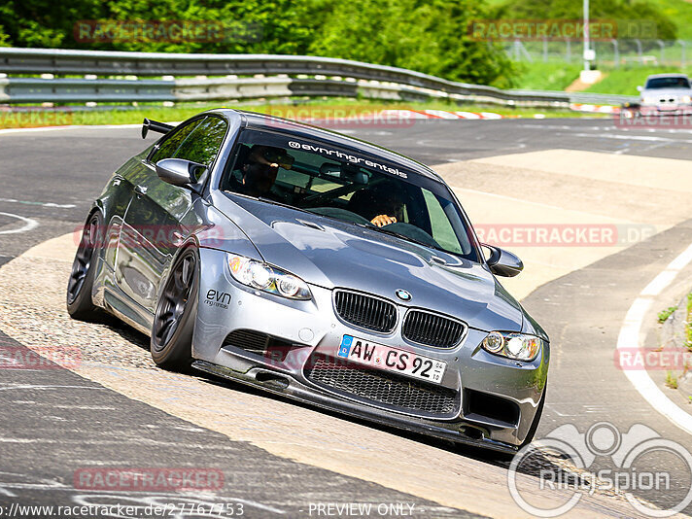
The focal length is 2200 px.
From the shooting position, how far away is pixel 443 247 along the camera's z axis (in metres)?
14.3

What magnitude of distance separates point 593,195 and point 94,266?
20.1 meters

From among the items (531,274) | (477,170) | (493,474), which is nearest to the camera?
(493,474)

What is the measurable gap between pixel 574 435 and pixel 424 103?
56698mm

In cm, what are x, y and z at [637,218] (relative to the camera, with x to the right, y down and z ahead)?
(425, -60, 3203)

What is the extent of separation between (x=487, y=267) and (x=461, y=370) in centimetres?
287

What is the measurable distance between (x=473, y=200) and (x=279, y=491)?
24.0m

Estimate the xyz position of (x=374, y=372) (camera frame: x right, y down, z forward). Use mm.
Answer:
(148, 585, 11343)

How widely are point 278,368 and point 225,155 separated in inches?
114

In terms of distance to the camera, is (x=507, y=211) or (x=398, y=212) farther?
(x=507, y=211)

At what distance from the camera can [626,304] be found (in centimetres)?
2356

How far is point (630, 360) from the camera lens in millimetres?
19483

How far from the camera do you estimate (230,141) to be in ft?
46.5

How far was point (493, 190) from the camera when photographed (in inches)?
1340

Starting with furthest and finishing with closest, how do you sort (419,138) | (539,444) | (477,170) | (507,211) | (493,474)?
1. (419,138)
2. (477,170)
3. (507,211)
4. (539,444)
5. (493,474)

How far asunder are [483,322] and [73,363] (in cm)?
227

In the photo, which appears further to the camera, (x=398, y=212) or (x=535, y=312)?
(x=535, y=312)

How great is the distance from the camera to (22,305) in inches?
596

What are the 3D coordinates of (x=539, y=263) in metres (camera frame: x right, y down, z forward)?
(2.37, 0.05, 26.87)

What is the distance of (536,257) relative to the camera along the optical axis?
27.5 m

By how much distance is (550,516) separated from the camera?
9.17 meters

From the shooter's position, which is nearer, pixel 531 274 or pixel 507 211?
pixel 531 274

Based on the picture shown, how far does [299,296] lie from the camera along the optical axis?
11361 mm
